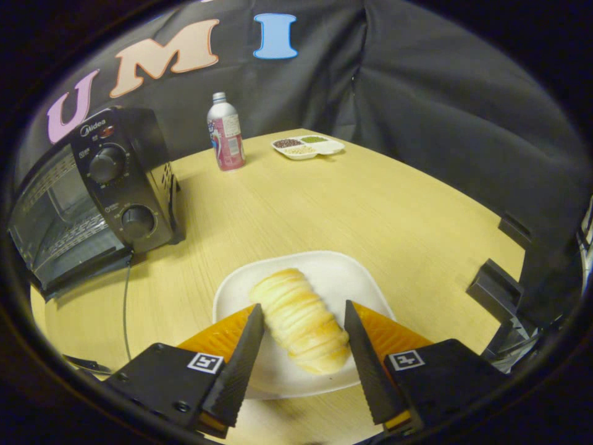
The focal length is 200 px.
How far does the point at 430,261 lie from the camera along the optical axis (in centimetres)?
17.8

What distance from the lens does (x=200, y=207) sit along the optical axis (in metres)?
0.297

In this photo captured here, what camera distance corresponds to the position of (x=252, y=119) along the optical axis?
23.98 inches

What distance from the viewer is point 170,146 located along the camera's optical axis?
52.2 cm

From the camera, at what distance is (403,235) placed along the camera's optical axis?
0.213 meters

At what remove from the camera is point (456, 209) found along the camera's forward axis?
24.5cm

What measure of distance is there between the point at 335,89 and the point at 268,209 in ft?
2.501

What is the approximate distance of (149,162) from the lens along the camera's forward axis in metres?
0.173

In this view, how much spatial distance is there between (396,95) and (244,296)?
868mm

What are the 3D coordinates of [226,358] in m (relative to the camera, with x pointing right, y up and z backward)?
(-0.034, -0.072, -0.069)

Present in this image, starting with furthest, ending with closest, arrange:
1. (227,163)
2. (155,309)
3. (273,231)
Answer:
(227,163) > (273,231) > (155,309)

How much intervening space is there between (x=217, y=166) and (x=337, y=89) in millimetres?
649

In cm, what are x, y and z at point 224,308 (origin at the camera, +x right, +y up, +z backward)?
(-6.1, -8.2, -14.7)

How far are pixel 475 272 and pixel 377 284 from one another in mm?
128

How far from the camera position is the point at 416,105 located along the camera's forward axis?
52.2cm

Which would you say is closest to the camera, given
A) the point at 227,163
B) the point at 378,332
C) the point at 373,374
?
the point at 373,374

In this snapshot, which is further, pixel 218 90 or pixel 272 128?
pixel 272 128

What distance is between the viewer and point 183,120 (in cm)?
48.7

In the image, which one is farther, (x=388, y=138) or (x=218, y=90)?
(x=388, y=138)

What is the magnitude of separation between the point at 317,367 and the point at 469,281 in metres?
0.181

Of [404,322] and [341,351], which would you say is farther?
[404,322]

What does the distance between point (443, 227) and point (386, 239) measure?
94 millimetres

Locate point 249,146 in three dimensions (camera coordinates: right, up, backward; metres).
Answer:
(-0.137, 0.253, -0.542)
